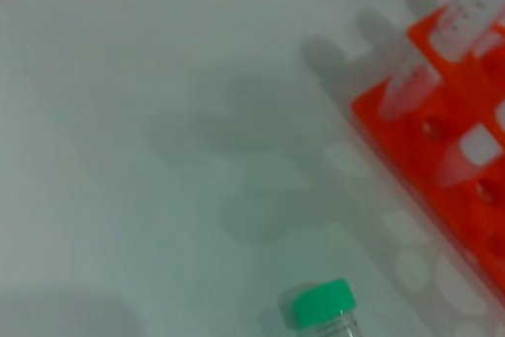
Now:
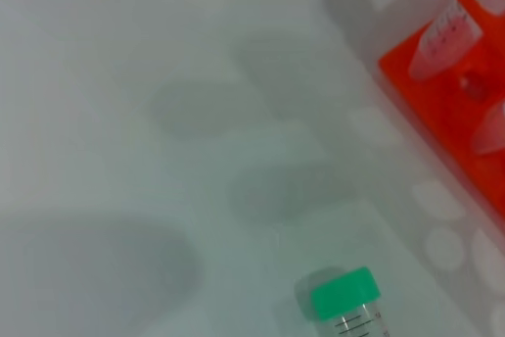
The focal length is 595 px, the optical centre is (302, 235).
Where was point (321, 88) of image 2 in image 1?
[300, 125]
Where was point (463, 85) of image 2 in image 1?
[425, 128]
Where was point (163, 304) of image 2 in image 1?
[154, 310]
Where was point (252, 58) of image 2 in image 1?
[239, 97]
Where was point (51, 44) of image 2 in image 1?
[58, 76]
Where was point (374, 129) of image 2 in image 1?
[347, 163]
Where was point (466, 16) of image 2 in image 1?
[426, 63]
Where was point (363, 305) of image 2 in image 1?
[341, 311]
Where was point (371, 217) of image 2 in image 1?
[345, 240]
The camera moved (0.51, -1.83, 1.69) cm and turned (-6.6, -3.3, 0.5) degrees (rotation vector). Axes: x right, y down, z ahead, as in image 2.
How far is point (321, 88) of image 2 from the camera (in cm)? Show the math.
Match in image 1: (300, 125)
Lens distortion: small
With the camera's turn undone = (300, 125) rotated by (6.6, 3.3, -0.5) degrees = (333, 52)
Disparity in y = 52 - 88 = -36 px
Pixels from centre = 52 - 235 = -183 px
Depth = (focal length * move down - pixels from centre * move ahead) / disparity = (595 * (-1.83) - (-183) * 1.69) / (-36) = (-1088.85 - (-309.27)) / (-36) = -779.58 / (-36) = 21.7 cm
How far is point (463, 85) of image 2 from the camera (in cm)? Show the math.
Match in image 1: (425, 128)
Lens distortion: small
With the camera's turn undone = (425, 128) rotated by (6.6, 3.3, -0.5) degrees = (464, 52)
Disparity in y = 52 - 85 = -33 px
Pixels from centre = 52 - 235 = -183 px
Depth = (focal length * move down - pixels from centre * move ahead) / disparity = (595 * (-1.83) - (-183) * 1.69) / (-33) = (-1088.85 - (-309.27)) / (-33) = -779.58 / (-33) = 23.6 cm
